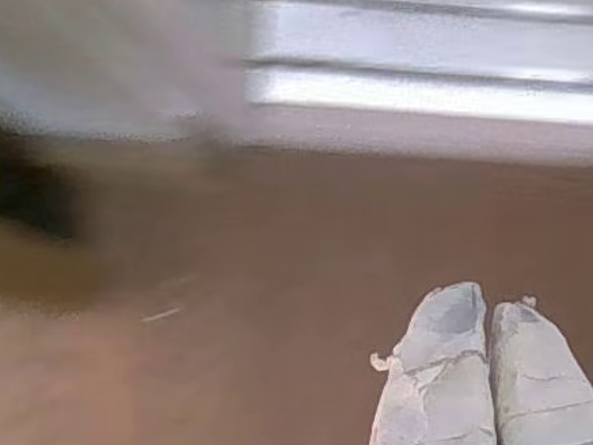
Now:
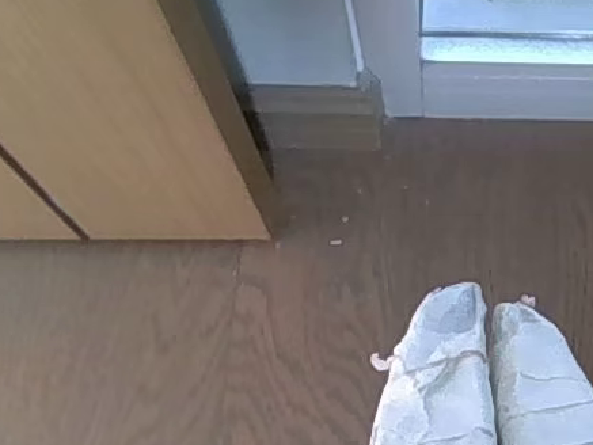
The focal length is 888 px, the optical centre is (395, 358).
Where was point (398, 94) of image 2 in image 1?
[242, 126]
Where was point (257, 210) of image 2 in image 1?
[52, 310]
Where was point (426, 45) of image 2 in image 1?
[273, 76]
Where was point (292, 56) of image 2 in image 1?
[83, 114]
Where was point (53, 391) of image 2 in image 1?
out of view
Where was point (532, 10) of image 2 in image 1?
[414, 30]
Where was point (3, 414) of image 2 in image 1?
out of view
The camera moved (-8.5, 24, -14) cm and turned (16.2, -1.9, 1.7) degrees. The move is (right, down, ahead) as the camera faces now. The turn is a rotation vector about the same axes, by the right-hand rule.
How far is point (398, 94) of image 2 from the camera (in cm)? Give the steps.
Match in image 1: (242, 126)
Lens distortion: small
Corrected for the turn = (242, 126) rotated by (-16.2, 1.9, -1.7) degrees = (274, 387)
Parallax in y = 387 - 94 = 293 px
Pixels from centre = 387 - 358 = 29 px
Depth = (focal length * move down - pixels from centre * move ahead) / parallax = (888 * 24 - 29 * (-14)) / 293 = (21312 - (-406)) / 293 = 21718 / 293 = 74.1 cm
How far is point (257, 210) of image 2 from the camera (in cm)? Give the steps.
Match in image 1: (52, 310)
Lens distortion: small
Corrected for the turn = (52, 310) rotated by (-16.2, 1.9, -1.7) degrees = (79, 574)
Parallax in y = 574 - 210 = 364 px
Pixels from centre = 574 - 358 = 216 px
Depth = (focal length * move down - pixels from centre * move ahead) / parallax = (888 * 24 - 216 * (-14)) / 364 = (21312 - (-3024)) / 364 = 24336 / 364 = 66.9 cm
